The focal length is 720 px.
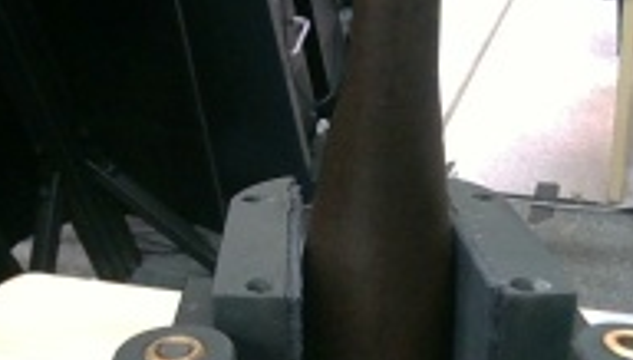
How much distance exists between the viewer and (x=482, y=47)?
2238mm

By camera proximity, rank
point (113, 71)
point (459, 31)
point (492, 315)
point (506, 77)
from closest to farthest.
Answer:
point (492, 315), point (113, 71), point (506, 77), point (459, 31)

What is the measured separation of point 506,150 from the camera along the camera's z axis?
1.741 metres

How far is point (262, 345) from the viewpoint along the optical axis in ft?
0.264

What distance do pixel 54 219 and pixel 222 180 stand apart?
1.180 feet

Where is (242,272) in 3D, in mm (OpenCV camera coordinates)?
(-9, 11, 85)

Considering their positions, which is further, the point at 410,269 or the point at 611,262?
the point at 611,262

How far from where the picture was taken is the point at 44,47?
127.0 centimetres

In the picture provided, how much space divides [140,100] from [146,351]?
128.5 centimetres

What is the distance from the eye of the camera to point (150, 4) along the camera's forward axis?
1195 mm

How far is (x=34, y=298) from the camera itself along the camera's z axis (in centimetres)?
48.2

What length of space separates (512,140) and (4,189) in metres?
1.152

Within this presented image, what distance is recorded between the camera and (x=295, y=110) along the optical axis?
4.792 feet

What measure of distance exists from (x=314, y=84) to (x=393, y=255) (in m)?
1.608

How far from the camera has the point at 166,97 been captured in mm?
1297

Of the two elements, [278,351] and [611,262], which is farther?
[611,262]

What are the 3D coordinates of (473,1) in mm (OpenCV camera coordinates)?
(539, -607, 2551)

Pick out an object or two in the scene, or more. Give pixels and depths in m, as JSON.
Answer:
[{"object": "dark brown utensil handle", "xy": [377, 275], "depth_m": 0.090}]
